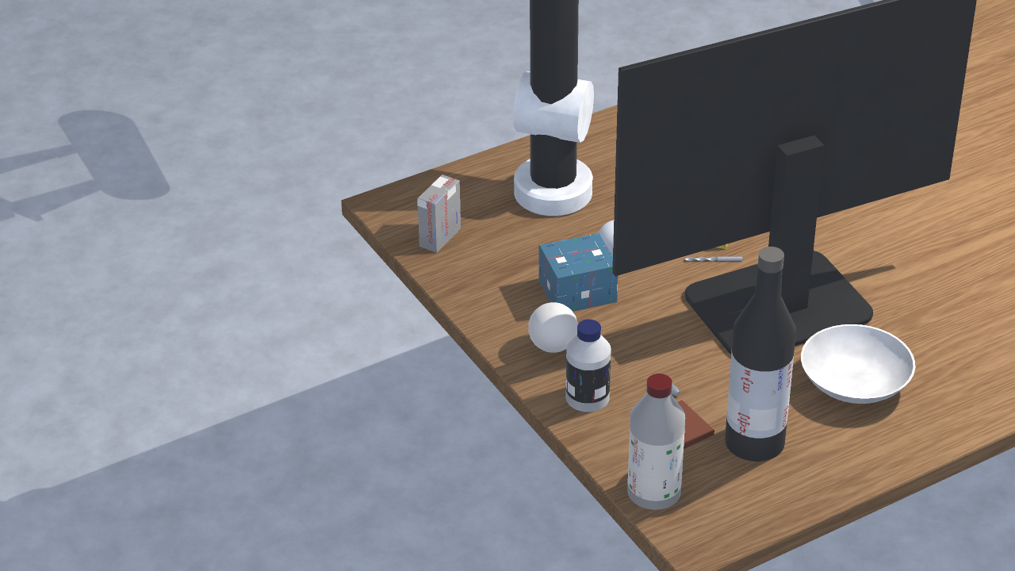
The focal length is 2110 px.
How far does the bottle seen at (x=761, y=367) sit from the bowl seen at (x=857, y=363)? Around 0.28 meters, point to point.
how far away is the spot at (x=786, y=560) from the camera in this shot 3.48 meters.
Could you figure out which of the spot at (x=330, y=167) and the spot at (x=876, y=185) is farther away? The spot at (x=330, y=167) is further.
Give me the depth of the bottle seen at (x=761, y=367). Roughly 2.55 meters from the viewpoint.
I want to know how far the spot at (x=786, y=560) is from the spot at (x=130, y=492). Around 1.12 meters, point to point.
